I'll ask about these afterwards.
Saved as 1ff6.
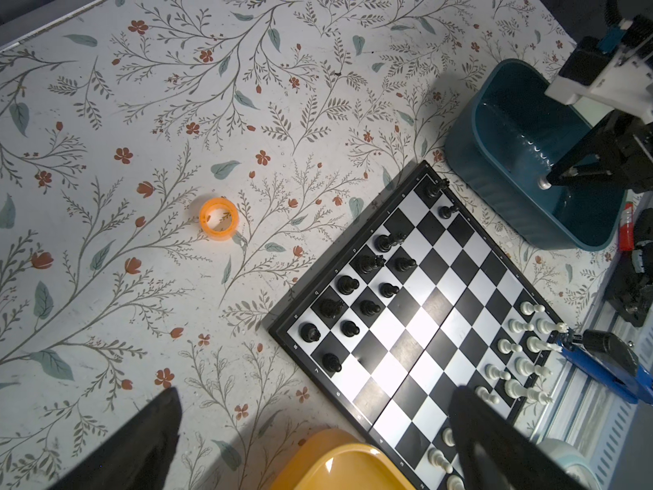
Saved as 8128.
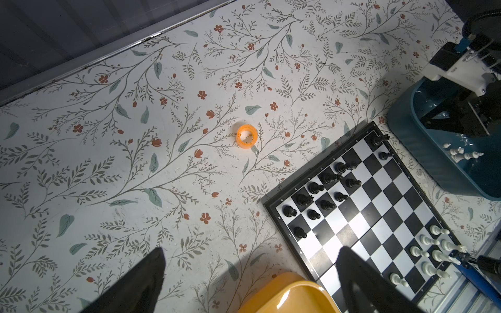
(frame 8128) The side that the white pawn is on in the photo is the right.
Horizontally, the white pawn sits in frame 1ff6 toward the right.
